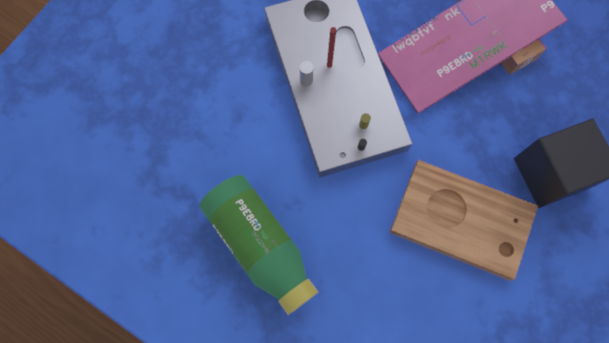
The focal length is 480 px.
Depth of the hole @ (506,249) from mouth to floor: 0.7 centimeters
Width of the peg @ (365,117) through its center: 0.8 centimeters
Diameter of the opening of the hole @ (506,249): 1.3 centimeters
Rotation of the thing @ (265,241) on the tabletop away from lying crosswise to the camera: 54°
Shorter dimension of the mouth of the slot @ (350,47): 1.7 centimeters
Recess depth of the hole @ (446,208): 0.5 centimeters
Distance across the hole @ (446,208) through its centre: 3.4 centimeters
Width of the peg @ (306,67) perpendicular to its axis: 1.2 centimeters
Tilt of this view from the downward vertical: 18°
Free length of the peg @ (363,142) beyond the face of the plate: 1.1 centimeters
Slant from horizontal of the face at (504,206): 0°
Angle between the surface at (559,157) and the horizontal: 0°
